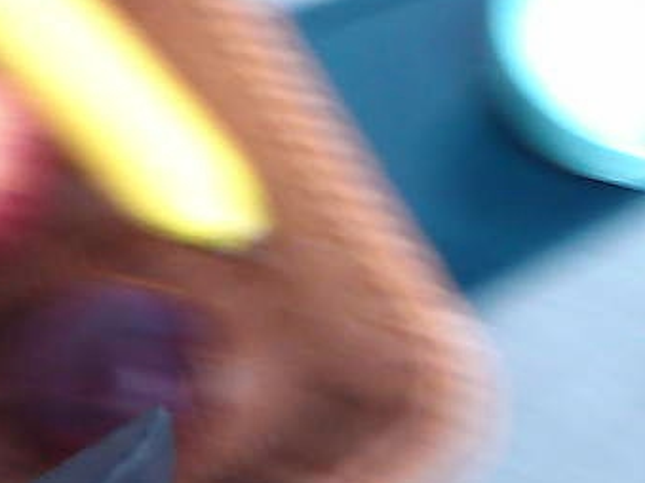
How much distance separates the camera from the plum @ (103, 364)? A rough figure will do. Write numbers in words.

Two hundred forty-seven millimetres.

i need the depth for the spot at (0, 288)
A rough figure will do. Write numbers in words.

Three hundred fourteen millimetres.

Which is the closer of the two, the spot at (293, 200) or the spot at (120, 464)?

The spot at (120, 464).

